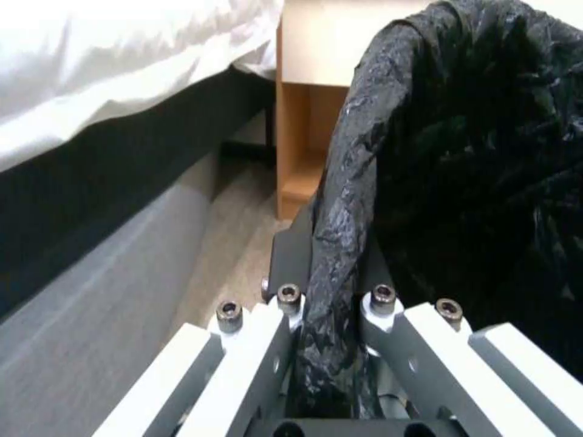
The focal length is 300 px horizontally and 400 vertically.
- I want to know how far the spot at (503, 206) is from the camera. I need it in millimeters.
- About 189 millimeters
- What's nearer the camera in this picture, the spot at (449, 159) or the spot at (473, 362)?
- The spot at (473, 362)
- So how far away from us is the spot at (218, 406) in this picture in millimeters?
- About 67 millimeters
- the depth at the spot at (455, 98) in millimeters?
- About 154 millimeters
- What's the camera-distance offset of the spot at (319, 17) beyond the spot at (153, 152) in millimeters?
- About 179 millimeters
- Between the spot at (153, 152) and the spot at (473, 362), how far is it in millimeters?
- About 447 millimeters
- Compute the norm of the vector from the spot at (218, 406) to the spot at (455, 98). I need it in millimeters.
- About 156 millimeters
